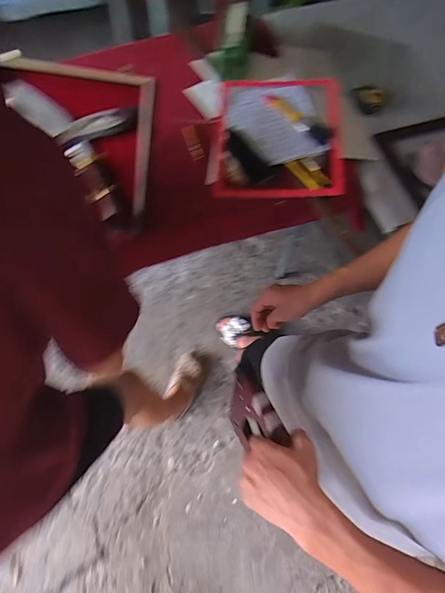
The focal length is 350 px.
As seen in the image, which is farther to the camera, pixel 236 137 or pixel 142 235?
pixel 236 137

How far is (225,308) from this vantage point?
4.889ft

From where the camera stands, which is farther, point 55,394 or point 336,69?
point 336,69

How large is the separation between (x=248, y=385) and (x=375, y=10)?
1.18m

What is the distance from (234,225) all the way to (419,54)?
33.29 inches

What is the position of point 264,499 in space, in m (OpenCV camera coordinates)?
(0.045, 0.215, 0.373)

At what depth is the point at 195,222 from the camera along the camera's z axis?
785 millimetres

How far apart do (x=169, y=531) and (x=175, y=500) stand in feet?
0.33

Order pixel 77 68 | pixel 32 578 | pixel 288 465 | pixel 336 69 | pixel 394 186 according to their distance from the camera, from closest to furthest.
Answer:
pixel 288 465, pixel 77 68, pixel 394 186, pixel 336 69, pixel 32 578

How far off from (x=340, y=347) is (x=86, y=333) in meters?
0.31

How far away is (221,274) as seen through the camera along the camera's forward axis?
5.127 ft

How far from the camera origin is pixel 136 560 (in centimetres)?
119.8

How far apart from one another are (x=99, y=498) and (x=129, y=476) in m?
0.12

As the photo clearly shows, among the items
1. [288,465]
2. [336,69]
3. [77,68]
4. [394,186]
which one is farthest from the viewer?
[336,69]

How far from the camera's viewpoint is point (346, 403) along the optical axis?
1.143 feet

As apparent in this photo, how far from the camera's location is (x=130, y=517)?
122.7 centimetres

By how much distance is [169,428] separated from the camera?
1324 mm

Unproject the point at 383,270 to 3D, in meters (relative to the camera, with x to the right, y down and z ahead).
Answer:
(0.230, -0.037, 0.503)

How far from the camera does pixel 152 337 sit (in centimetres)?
143.1

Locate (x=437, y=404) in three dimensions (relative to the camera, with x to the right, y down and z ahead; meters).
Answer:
(0.142, 0.071, 0.232)

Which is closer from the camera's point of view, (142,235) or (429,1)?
(142,235)

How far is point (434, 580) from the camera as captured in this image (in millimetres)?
313

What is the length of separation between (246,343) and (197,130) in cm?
75.6
